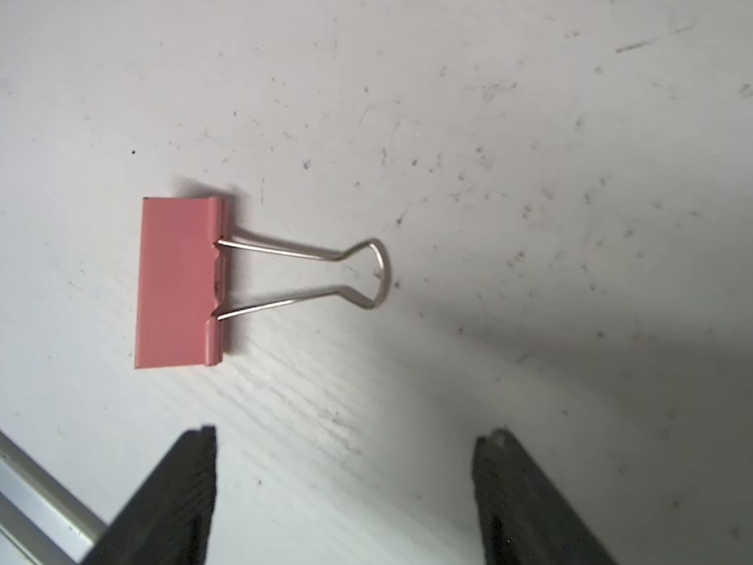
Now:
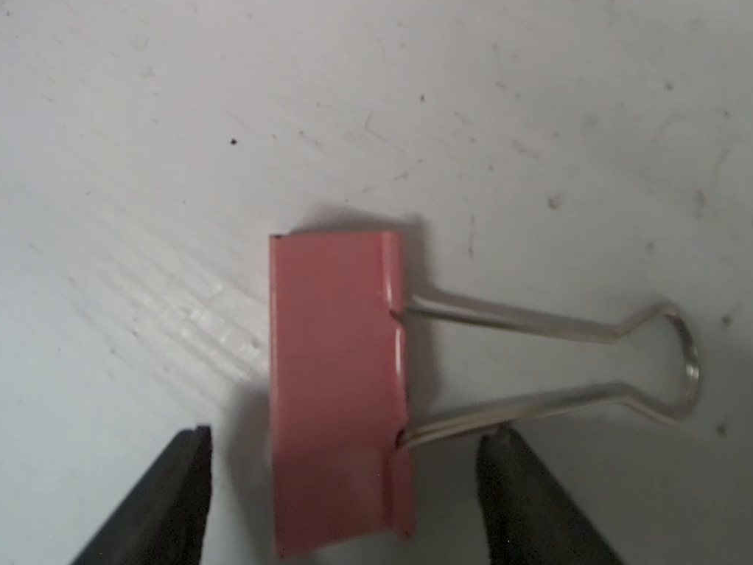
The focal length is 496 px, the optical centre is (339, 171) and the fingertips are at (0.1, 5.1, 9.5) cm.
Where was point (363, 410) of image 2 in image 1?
[191, 296]
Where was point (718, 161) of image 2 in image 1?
[393, 129]
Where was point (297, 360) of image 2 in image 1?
[155, 268]
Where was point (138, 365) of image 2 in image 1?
[84, 289]
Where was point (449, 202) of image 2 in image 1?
[250, 173]
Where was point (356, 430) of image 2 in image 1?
[187, 307]
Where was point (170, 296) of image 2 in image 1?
[101, 247]
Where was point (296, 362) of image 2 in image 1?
[155, 269]
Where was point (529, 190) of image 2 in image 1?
[293, 159]
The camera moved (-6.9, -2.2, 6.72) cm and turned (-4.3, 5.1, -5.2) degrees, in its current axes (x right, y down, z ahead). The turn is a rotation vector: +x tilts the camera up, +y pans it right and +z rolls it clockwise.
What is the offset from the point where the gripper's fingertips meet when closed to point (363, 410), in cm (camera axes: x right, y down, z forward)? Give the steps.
Same point in image 1: (191, 296)
Lens distortion: small
Corrected for the turn = (191, 296) rotated by (4.3, -5.1, 5.2) degrees = (135, 244)
Shift in x = 135 - 363 = -228 px
Pixels from centre = 135 - 339 = -204 px
Depth = (focal length * move right - pixels from centre * move ahead) / shift = (496 * (-6.9) - (-204) * 6.72) / (-228) = (-3422.4 - (-1370.88)) / (-228) = -2051.52 / (-228) = 9.0 cm
Right of the camera ~ 0.4 cm
Down from the camera ~ 4.0 cm
From the fingertips = (right, down, depth) - fingertips = (0.4, 4.0, 9.0) - (0.1, 5.1, 9.5) = (0.3, -1.1, -0.5) cm
Would closing now pinch that exact spot? maybe
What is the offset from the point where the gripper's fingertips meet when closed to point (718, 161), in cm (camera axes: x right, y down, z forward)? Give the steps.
Same point in image 1: (393, 129)
Lens distortion: small
Corrected for the turn = (393, 129) rotated by (4.3, -5.1, 5.2) degrees = (354, 95)
Shift in x = 354 - 718 = -364 px
Pixels from centre = 354 - 339 = 15 px
Depth = (focal length * move right - pixels from centre * move ahead) / shift = (496 * (-6.9) - 15 * 6.72) / (-364) = (-3422.4 - 100.8) / (-364) = -3523.2 / (-364) = 9.7 cm
Right of the camera = (x - centre x) * depth / focal length = (718 - 339) * 9.7 / 496 = 7.4 cm
Down from the camera = (y - centre y) * depth / focal length = (161 - 171) * 9.7 / 496 = -0.2 cm
From the fingertips = (right, down, depth) - fingertips = (7.4, -0.2, 9.7) - (0.1, 5.1, 9.5) = (7.3, -5.3, 0.2) cm
Would closing now pinch that exact spot? no
